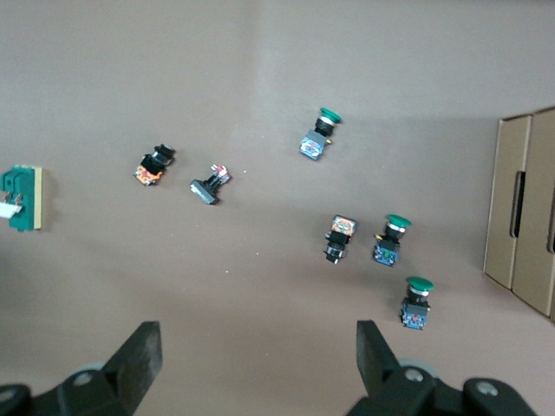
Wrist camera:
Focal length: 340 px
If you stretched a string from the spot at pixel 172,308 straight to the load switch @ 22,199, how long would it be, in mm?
349 millimeters.
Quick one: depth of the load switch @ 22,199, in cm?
62.8 centimeters.
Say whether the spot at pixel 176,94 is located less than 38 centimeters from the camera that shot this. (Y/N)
N.
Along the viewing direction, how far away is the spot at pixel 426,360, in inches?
22.4 inches.
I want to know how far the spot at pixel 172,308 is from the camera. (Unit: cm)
63.8 centimeters.
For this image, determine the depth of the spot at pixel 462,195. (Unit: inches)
20.8 inches.
